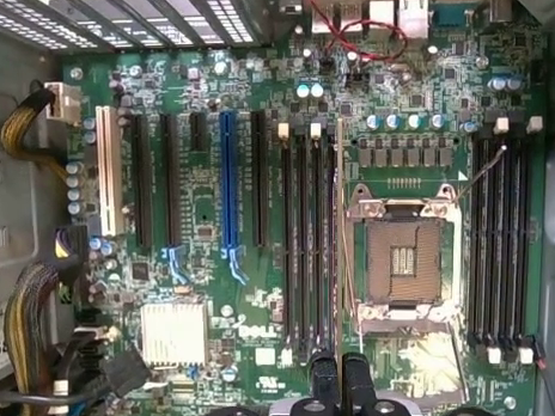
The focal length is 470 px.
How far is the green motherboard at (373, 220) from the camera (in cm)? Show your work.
Physical size ≈ 30.9 cm
Edge pixels: (90, 237), (542, 211)
Apparent size = sqrt((542 - 90)^2 + (237 - 211)^2) = 453 px
Distance from the camera = focal length * physical size / apparent size = 470 * 30.9 / 453 = 32.1 cm
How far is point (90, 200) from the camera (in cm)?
32.9
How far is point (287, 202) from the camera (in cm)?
31.8
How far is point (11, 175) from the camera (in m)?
0.282
